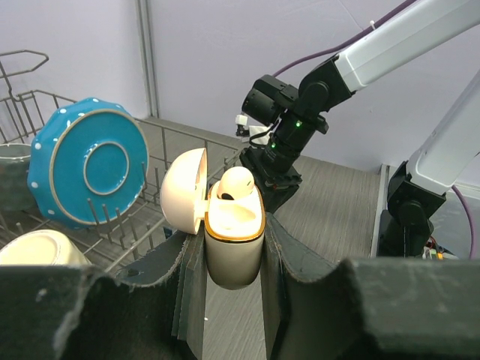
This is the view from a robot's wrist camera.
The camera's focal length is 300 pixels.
[request] distance from fingertips to the white earbud seen at (237,183)?
[reply] 3.1 cm
[request] Left or right of the gripper: the lid seen at (184,184)?
[reply] left
[request] I need to know whether the charging case seen at (234,228) is less than 2.7 cm from the hand's fingertips.
[reply] no
